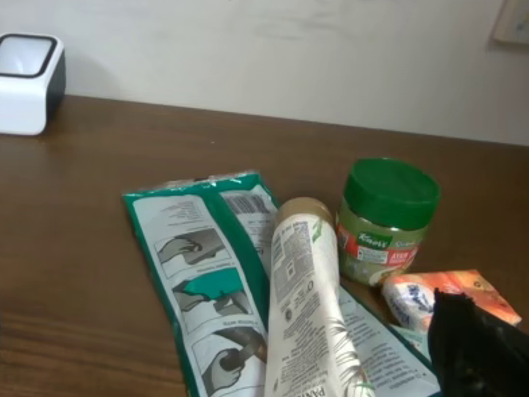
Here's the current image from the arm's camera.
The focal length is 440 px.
**Question:** Bucketing x into two bins where bin 0 is the left half, which does the white barcode scanner fall in, column 1 or column 0?
**Answer:** column 0

**Question:** If someone blew on the white barcode scanner from the side facing the middle of the photo, which way would it drift in the image, right or left?
**Answer:** left

